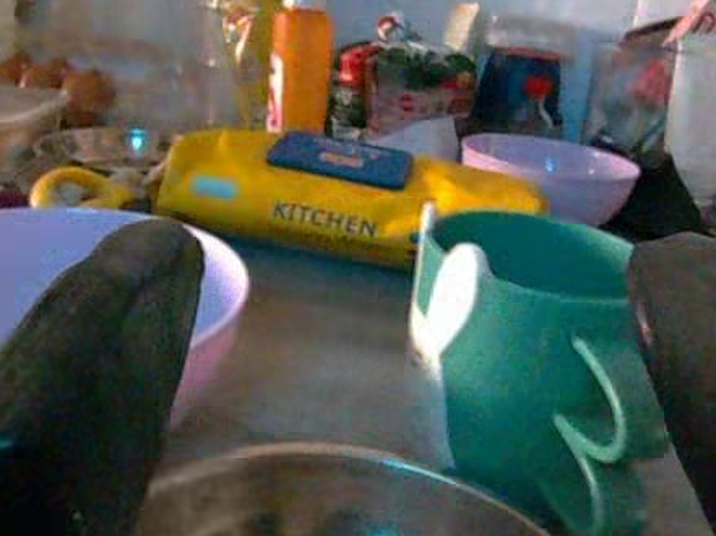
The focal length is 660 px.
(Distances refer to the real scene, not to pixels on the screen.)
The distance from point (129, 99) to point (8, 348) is 27.9 in.
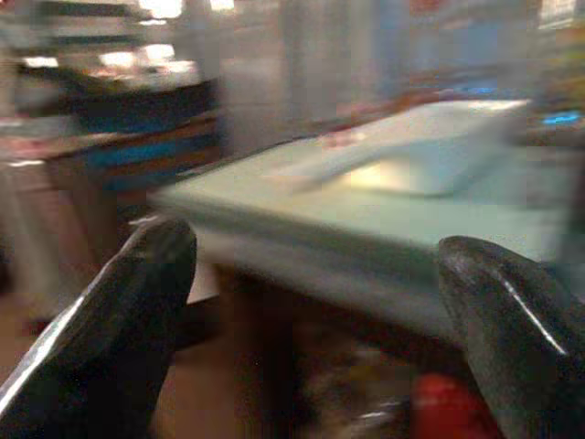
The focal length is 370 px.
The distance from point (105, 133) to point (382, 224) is 34.3 in.
